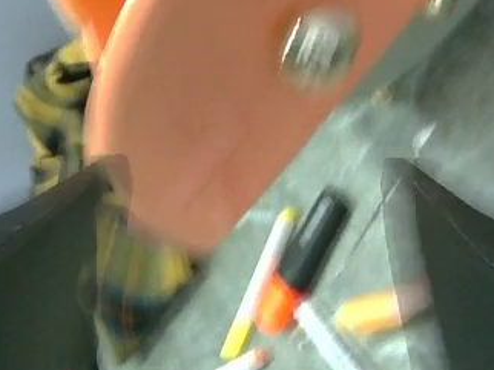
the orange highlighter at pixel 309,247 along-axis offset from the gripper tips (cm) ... 10.0
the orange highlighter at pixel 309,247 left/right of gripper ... right
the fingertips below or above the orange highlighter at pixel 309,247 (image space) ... above
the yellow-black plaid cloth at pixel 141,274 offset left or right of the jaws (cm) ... left 11.1
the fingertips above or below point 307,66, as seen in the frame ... below
